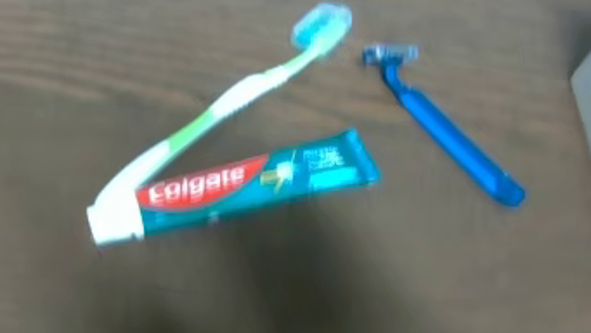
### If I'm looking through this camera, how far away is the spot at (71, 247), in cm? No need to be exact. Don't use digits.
twenty-six centimetres

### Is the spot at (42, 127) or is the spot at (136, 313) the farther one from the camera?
the spot at (42, 127)

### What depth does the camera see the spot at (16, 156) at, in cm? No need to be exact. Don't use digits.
twenty-eight centimetres

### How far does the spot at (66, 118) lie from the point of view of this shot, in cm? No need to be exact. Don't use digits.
thirty centimetres

